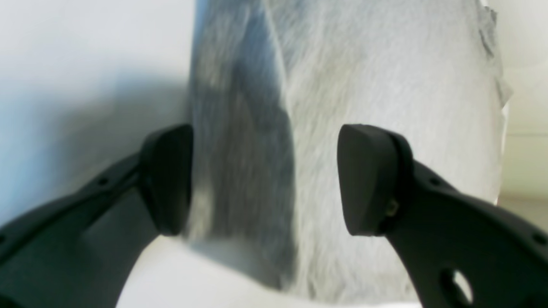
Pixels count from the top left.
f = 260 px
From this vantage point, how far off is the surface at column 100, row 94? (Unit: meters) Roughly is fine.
The depth is 0.09 m.
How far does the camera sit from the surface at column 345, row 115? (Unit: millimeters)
Maybe 169 mm.
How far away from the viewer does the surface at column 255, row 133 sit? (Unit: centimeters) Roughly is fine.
That's 12 cm.
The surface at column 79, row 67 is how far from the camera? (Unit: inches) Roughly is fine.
Somewhere near 3 in.
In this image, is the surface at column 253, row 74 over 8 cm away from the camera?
Yes
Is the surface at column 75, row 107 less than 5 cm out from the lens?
No
